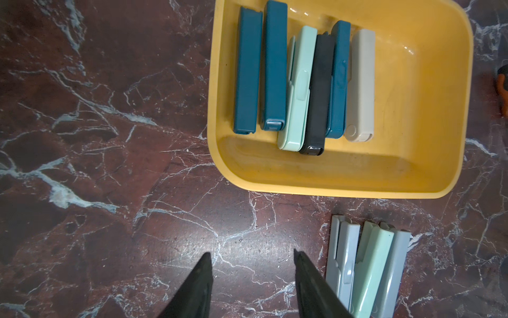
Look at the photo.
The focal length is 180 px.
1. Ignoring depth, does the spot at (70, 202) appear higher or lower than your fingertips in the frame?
higher
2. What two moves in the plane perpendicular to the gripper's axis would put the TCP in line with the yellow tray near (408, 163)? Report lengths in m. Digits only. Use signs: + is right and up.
(0.266, -0.058)
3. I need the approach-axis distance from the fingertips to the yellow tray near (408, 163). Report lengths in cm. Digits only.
20.6
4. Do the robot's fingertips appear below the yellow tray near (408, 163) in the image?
yes
